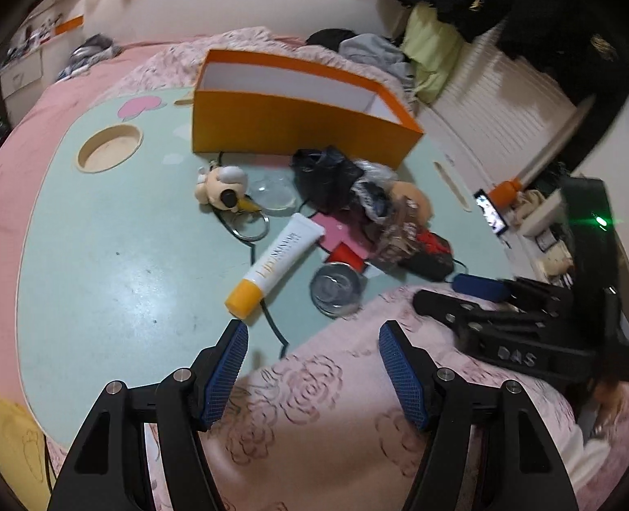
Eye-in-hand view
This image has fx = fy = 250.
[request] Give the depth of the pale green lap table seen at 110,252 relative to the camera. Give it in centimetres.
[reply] It's about 14.5 cm away.
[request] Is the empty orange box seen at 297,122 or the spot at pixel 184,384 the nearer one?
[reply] That would be the spot at pixel 184,384.
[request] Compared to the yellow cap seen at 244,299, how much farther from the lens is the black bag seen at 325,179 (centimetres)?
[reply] 4.6 cm behind.
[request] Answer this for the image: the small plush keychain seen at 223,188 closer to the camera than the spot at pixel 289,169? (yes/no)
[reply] Yes.
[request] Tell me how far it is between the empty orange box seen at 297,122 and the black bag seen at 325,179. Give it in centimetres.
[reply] It comes to 6.5 cm.
